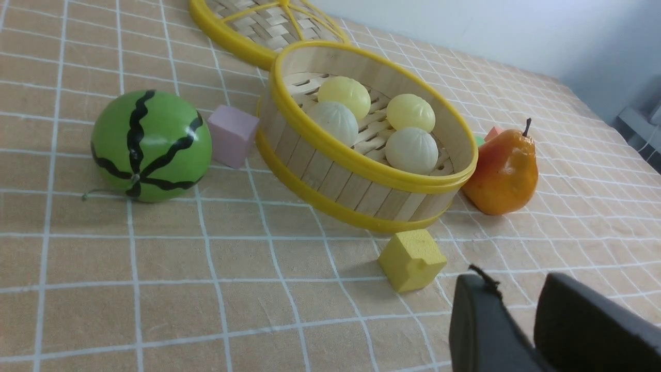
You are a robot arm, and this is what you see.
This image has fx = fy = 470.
**How much distance lies between the point at column 474, row 220 and the point at column 232, row 288, point to point in meters?**
The 3D distance between the point at column 474, row 220 and the point at column 232, row 288 comes to 0.291 m.

**What depth would a depth sensor at the camera report for the point at column 348, row 212 in meters?**
From the lens, the point at column 348, row 212 is about 0.403 m away.

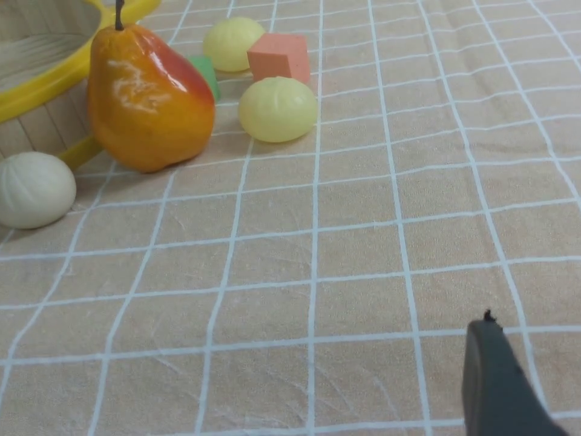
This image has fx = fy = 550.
**How much distance lies between the point at column 247, row 348 and the point at column 21, row 27, point to point in meters?**
The 3D distance between the point at column 247, row 348 and the point at column 21, row 27 comes to 0.410 m.

**What depth would a depth sensor at the camera report for the point at column 464, row 148 in meters?**
From the lens, the point at column 464, row 148 is about 0.356 m away.

